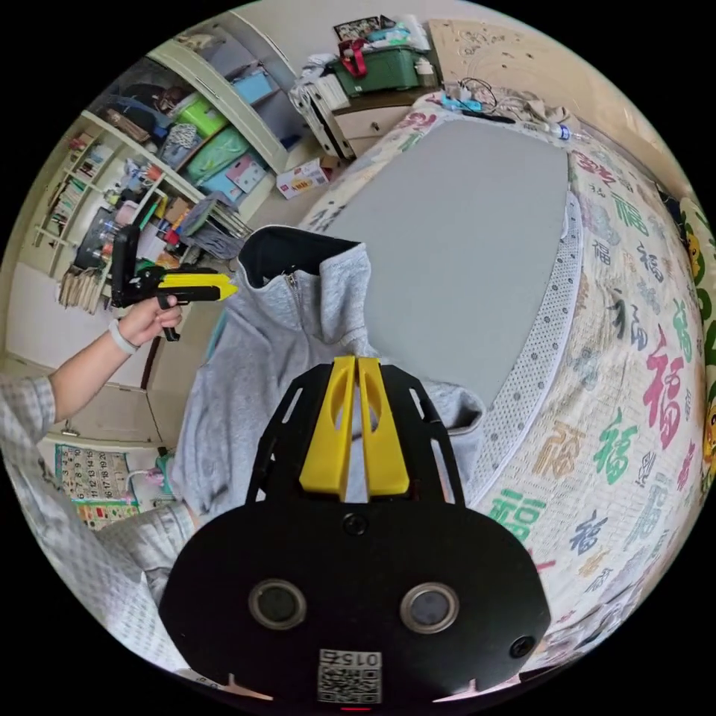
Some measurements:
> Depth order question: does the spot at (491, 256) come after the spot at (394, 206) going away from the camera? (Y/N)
N
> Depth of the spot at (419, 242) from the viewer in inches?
14.9 inches
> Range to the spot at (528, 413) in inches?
10.5 inches
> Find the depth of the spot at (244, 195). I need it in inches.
58.2 inches
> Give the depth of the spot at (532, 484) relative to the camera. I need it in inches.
9.5 inches
